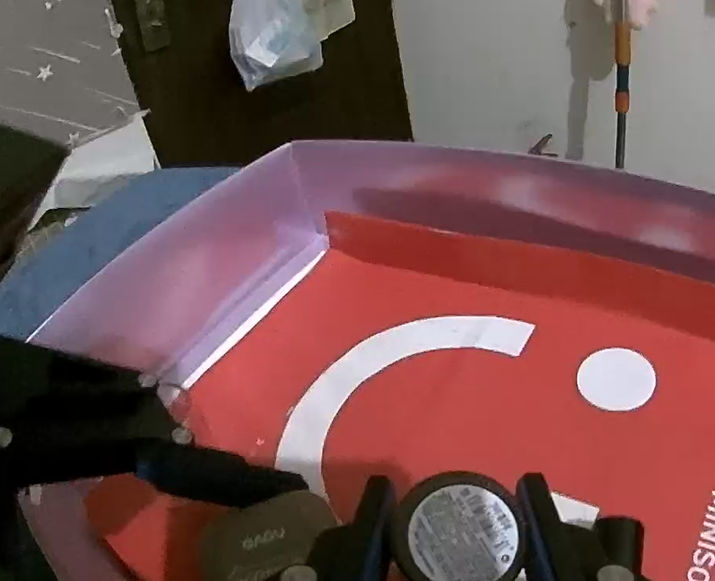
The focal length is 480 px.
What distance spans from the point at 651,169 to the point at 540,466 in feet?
3.88

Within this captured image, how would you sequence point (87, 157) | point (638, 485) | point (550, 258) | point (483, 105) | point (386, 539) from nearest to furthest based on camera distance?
point (386, 539), point (638, 485), point (550, 258), point (87, 157), point (483, 105)

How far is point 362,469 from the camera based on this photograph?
17.1 cm

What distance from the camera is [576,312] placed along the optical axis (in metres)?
0.20

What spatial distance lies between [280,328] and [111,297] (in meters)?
0.09

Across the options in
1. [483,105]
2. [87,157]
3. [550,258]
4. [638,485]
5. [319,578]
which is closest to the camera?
[319,578]

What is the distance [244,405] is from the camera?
0.701ft

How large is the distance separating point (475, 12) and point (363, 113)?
42.6 centimetres

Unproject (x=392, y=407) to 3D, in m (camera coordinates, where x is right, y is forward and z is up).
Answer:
(0.014, 0.190, -0.047)

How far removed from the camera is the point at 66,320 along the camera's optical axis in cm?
20.2

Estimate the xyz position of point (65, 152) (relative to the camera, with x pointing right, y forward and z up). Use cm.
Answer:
(-50.7, 69.0, 25.0)

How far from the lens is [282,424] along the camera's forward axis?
19.9 cm

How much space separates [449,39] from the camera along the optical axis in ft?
4.01

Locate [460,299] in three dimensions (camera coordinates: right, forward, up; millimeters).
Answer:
(49, 228, -4)

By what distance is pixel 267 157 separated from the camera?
0.27m

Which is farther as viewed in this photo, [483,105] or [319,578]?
[483,105]

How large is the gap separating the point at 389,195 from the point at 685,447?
188 millimetres

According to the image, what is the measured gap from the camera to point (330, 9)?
1.07 metres

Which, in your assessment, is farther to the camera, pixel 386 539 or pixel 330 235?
pixel 330 235

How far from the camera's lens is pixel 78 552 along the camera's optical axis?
14.3cm

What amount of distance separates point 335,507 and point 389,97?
139.0cm

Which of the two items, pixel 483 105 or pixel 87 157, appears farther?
pixel 483 105

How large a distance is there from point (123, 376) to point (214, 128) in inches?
36.53
